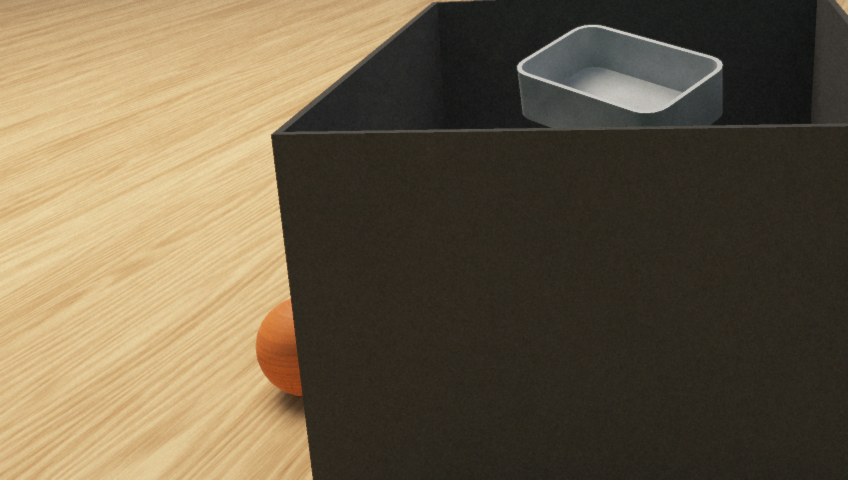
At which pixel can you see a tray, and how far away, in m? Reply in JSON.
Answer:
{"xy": [619, 80], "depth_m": 0.784}

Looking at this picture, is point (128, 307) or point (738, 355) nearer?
point (738, 355)

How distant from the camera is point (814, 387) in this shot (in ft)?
1.730

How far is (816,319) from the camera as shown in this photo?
0.515 meters

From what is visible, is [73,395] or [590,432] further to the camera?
[73,395]

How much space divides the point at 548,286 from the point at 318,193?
4.73 inches

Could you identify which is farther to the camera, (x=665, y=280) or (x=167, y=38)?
(x=167, y=38)

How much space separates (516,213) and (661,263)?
71 millimetres

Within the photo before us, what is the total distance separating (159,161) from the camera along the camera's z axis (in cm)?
133.6

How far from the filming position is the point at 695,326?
0.528m

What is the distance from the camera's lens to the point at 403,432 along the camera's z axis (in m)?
0.582

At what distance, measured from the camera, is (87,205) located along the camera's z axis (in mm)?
1190

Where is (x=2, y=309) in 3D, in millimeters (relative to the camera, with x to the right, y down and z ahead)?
(-353, 58, 934)

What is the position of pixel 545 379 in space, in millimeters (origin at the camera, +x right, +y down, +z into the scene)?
(60, 69, 555)

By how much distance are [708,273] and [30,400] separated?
489 mm

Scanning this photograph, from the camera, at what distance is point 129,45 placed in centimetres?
213.1

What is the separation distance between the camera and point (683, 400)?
21.39 inches

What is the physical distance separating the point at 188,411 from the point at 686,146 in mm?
399
